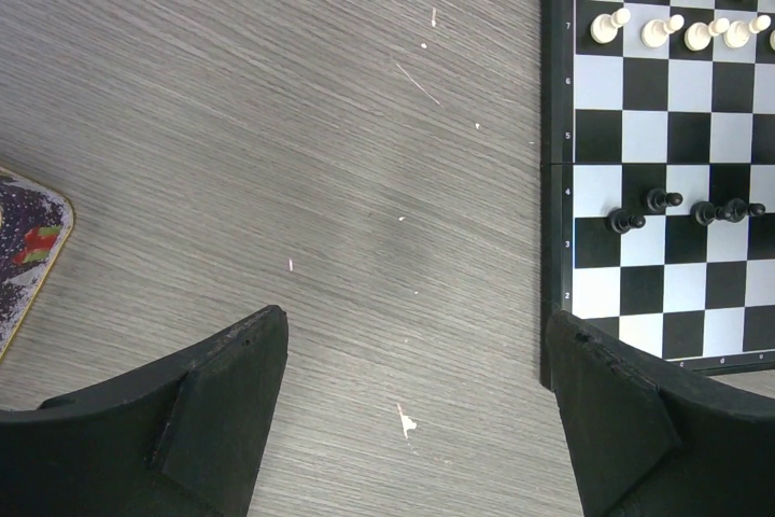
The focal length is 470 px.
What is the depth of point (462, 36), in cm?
27.5
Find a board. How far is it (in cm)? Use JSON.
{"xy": [717, 124], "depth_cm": 29.5}
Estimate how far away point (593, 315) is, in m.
0.29
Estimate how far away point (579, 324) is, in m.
0.12
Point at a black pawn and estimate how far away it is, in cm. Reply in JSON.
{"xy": [624, 221], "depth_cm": 27.7}
